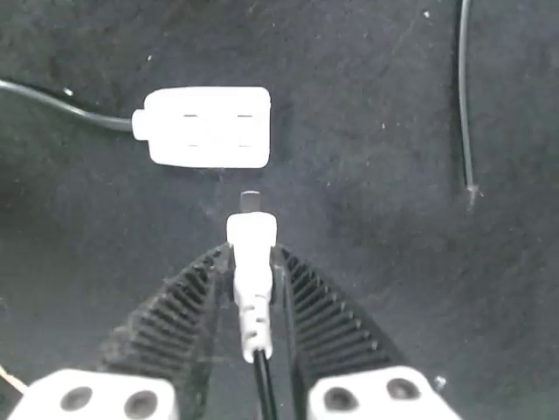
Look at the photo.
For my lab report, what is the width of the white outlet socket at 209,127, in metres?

0.033 metres

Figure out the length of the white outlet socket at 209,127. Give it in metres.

0.058 metres

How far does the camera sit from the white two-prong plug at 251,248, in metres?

0.125 metres

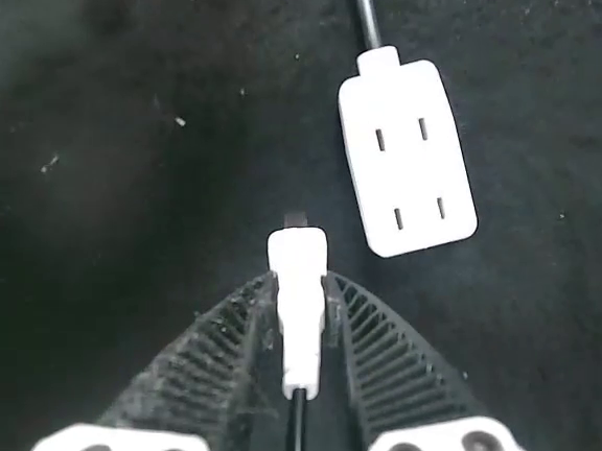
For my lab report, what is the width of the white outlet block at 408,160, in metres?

0.030 metres

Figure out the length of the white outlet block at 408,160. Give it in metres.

0.058 metres

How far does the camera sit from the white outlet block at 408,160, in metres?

0.130 metres

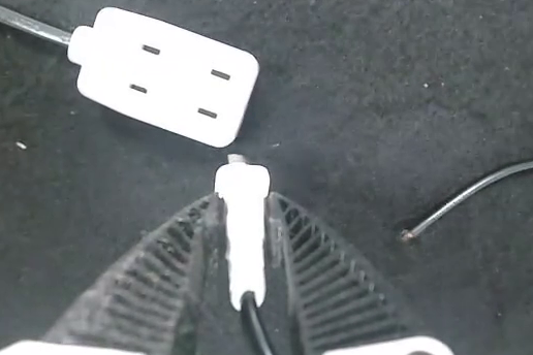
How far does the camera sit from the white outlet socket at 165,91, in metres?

0.139 metres

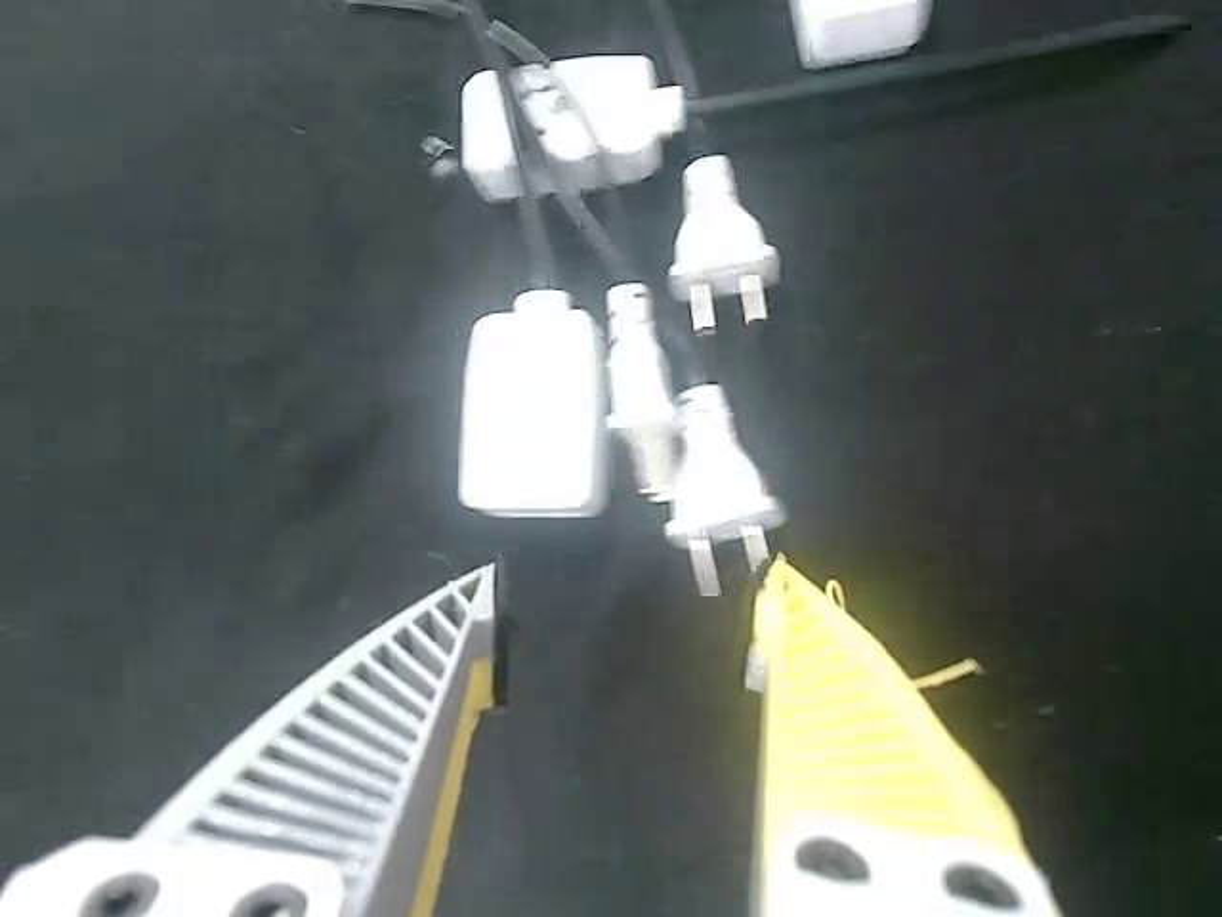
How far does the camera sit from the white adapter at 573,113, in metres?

0.221 metres

